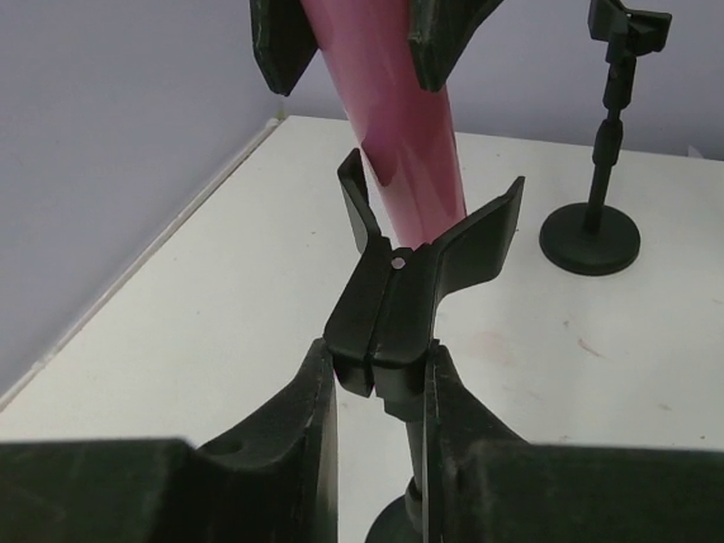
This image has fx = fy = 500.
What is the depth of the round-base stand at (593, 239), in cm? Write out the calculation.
True size ≈ 10.7 cm
Edge pixels: (541, 234), (639, 245)
Apparent size = √((639 − 541)² + (245 − 234)²) = 99 px
Depth = focal length × true size / apparent size = 500 × 10.7 / 99 = 54.0 cm
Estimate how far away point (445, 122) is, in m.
0.161
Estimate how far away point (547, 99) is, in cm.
71.3
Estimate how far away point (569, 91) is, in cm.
69.4
